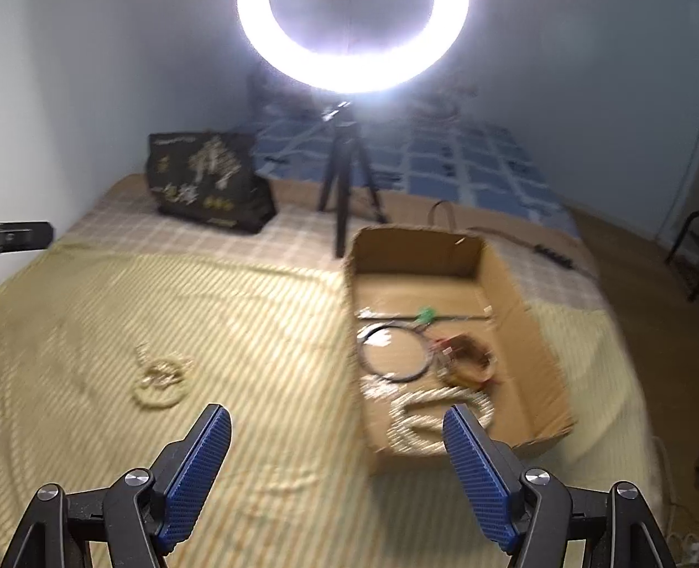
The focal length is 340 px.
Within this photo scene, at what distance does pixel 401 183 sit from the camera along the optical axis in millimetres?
692

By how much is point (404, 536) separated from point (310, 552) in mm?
70

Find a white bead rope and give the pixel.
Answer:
[419,422]

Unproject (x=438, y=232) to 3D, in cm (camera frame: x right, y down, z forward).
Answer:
(10.6, -6.3, 39.3)

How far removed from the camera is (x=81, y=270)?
0.404 metres

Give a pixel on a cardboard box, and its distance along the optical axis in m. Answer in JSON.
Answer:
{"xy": [527, 338], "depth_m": 0.297}

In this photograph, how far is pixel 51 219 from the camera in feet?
1.506

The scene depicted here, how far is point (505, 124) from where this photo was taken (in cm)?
139.4

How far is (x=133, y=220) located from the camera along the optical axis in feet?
1.698

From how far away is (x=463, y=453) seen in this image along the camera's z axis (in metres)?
0.090

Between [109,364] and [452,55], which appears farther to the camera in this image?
[452,55]

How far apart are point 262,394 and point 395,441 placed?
0.407 feet

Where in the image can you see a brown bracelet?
[469, 360]

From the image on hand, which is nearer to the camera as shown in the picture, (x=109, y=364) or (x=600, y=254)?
(x=109, y=364)

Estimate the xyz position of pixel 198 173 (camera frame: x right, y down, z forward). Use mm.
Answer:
(-226, -173, 464)

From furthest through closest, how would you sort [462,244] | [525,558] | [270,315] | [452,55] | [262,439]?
[452,55] → [462,244] → [270,315] → [262,439] → [525,558]

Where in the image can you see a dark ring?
(391, 357)

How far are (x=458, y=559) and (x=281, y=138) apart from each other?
99.3cm

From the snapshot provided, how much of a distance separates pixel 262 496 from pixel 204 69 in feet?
3.491

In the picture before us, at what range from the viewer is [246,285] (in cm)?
39.3

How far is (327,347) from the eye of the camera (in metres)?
0.331
